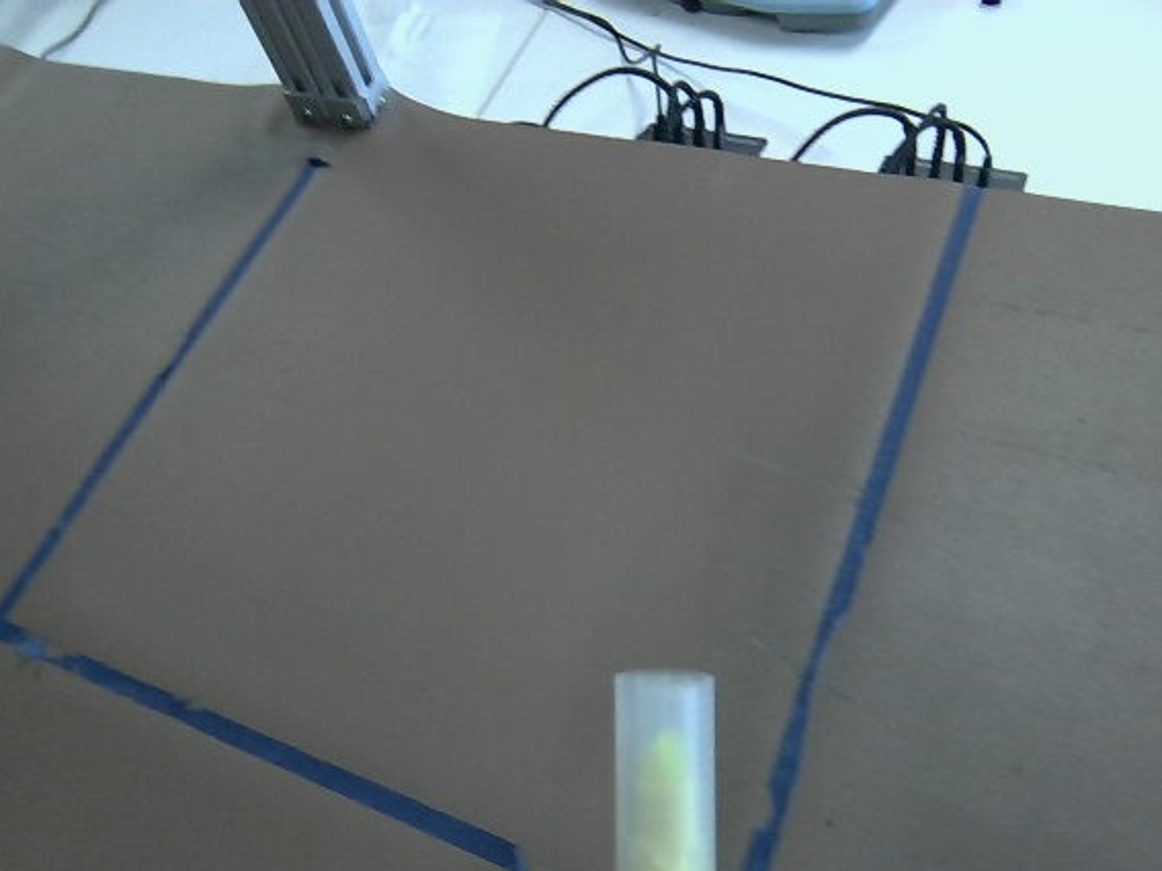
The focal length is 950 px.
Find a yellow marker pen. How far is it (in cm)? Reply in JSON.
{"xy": [673, 728], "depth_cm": 15.1}
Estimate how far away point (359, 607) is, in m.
0.48
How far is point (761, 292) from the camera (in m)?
0.53
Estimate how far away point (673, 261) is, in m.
0.55
